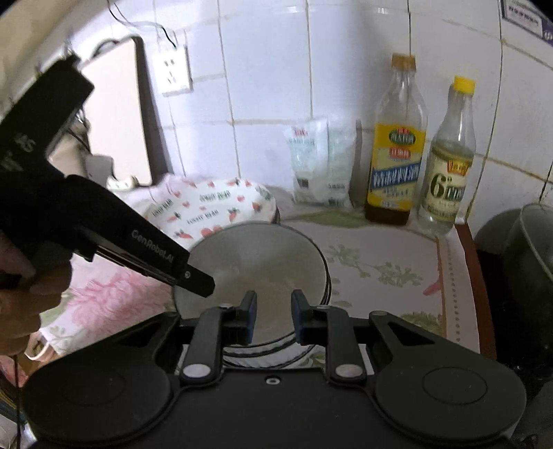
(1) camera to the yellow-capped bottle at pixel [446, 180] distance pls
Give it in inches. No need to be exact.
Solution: 12 in
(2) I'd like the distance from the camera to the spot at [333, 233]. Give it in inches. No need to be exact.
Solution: 15 in
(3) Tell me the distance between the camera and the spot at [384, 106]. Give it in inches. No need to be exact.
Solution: 12 in
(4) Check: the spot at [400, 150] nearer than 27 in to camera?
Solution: yes
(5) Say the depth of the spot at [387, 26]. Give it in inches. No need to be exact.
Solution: 10 in
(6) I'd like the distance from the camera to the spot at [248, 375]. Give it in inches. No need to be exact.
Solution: 2 in
